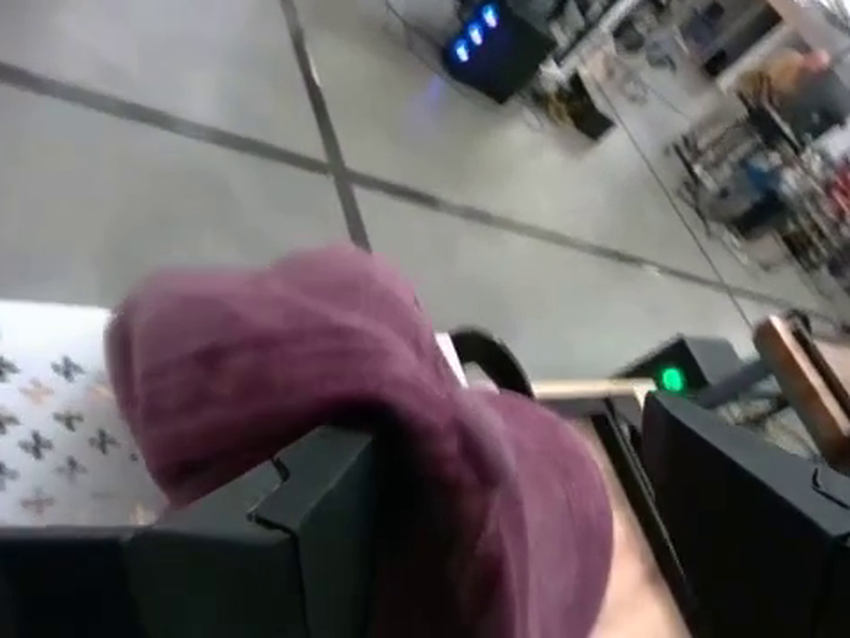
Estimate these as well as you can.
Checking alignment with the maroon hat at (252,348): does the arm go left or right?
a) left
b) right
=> a) left
